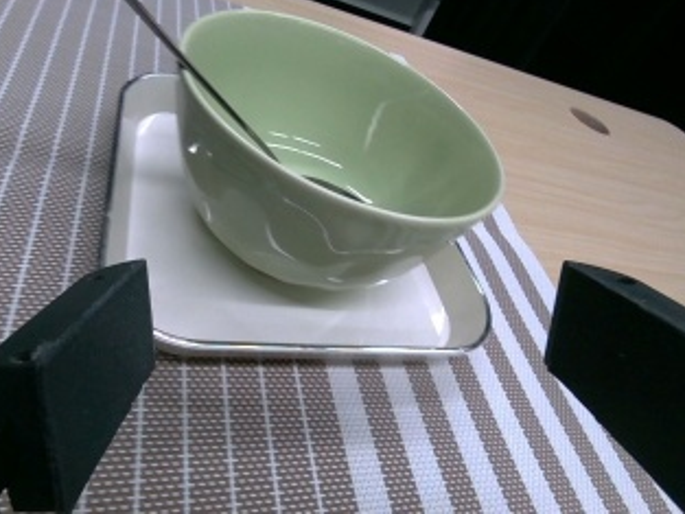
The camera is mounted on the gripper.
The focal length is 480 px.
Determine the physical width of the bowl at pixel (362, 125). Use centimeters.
~9.3 cm
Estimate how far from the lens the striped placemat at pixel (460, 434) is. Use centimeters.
~17.3 cm
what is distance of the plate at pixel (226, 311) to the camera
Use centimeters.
~16.9 cm
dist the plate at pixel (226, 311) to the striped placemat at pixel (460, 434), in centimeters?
~9.6 cm
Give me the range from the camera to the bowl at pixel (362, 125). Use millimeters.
~224 mm
